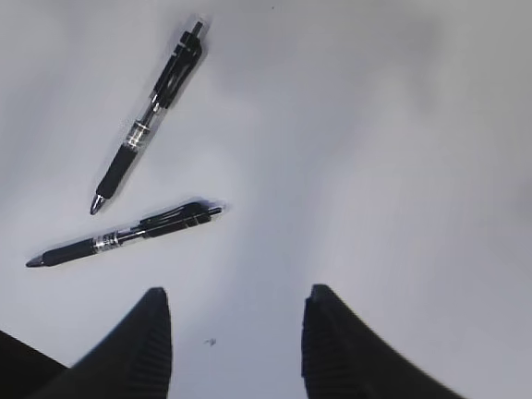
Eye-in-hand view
Measured along the approach axis, the fingertips are short of the pen located at x=186, y=55 by 20.3 cm.
Along its own axes, the gripper should go toward the pen located at x=186, y=55 by 2.6 cm left and 3.9 cm up.
